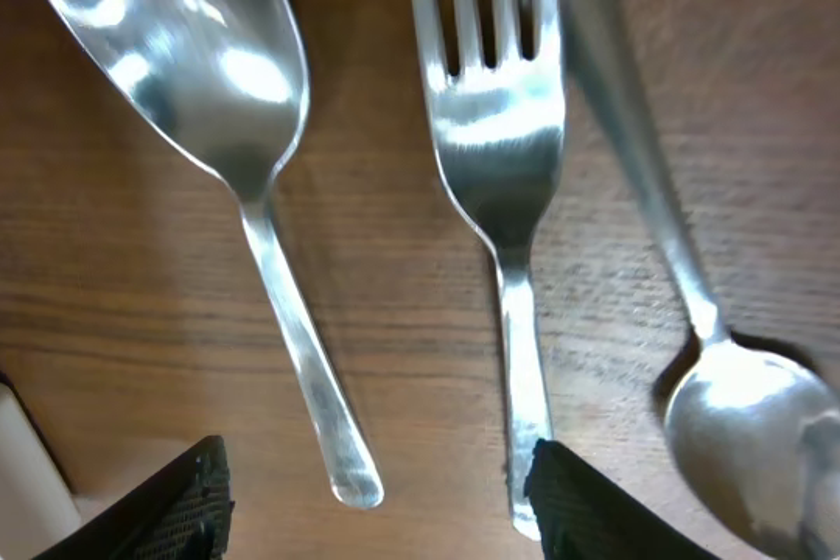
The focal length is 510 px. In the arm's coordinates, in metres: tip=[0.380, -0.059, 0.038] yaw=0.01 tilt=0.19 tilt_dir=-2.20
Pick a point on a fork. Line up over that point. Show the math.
Fork: pixel (507, 234)
Where the gripper would land: (398, 313)
Error right in the image ≈ 0.024 m
Error up in the image ≈ 0.027 m
Image right, in the arm's axes = (cos(yaw), sin(yaw)) = (cos(0.01), sin(0.01)) = (1.000, 0.010)
Image up, in the arm's axes = (-sin(yaw), cos(yaw)) = (-0.010, 1.000)
Move = error right × image right + error up × image up = 0.024 × (1.000, 0.010) + 0.027 × (-0.010, 1.000) = (0.024, 0.027) m
Target = tip + move = (0.380, -0.059) + (0.024, 0.027) = (0.404, -0.032) m
Distance to move = √(0.024² + 0.027²) = 0.036 m
Lined up before the move (within 0.02 m)? 0.036 ≥ 0.02, so no
